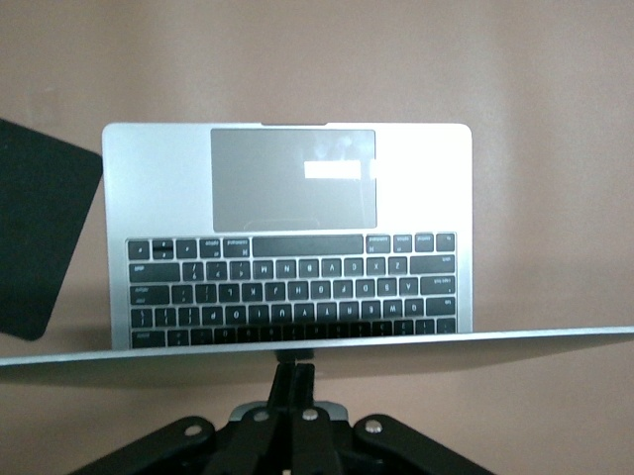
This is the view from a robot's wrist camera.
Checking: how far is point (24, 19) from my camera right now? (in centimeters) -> about 30.0 cm
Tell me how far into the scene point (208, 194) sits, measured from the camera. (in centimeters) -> about 31.0 cm
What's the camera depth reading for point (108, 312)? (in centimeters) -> about 31.2 cm
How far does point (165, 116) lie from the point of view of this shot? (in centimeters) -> about 31.1 cm
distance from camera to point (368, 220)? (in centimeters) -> about 32.2 cm
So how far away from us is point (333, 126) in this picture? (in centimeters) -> about 31.7 cm
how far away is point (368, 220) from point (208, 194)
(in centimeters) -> about 13.2 cm
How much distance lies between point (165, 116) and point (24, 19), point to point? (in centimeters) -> about 12.9 cm
